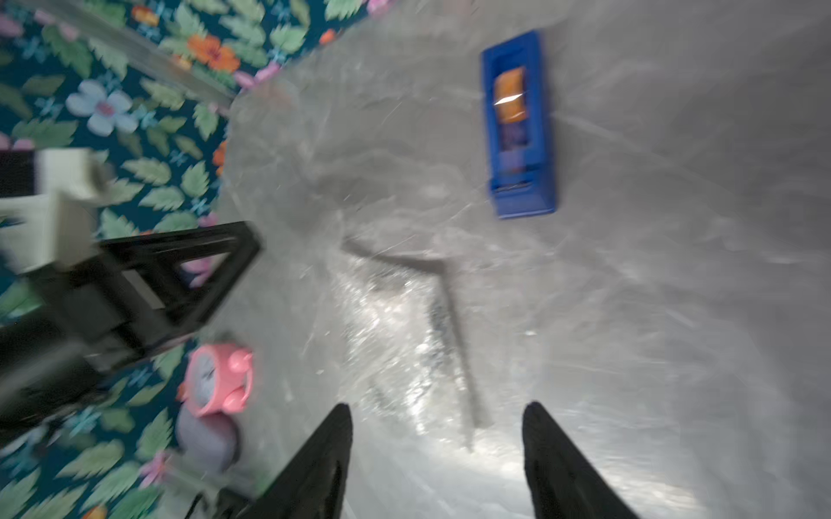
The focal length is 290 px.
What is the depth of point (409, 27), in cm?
43.5
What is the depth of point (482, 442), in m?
0.294
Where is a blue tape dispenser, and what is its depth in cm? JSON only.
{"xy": [523, 190], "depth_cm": 26.2}
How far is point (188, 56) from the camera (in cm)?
62.8
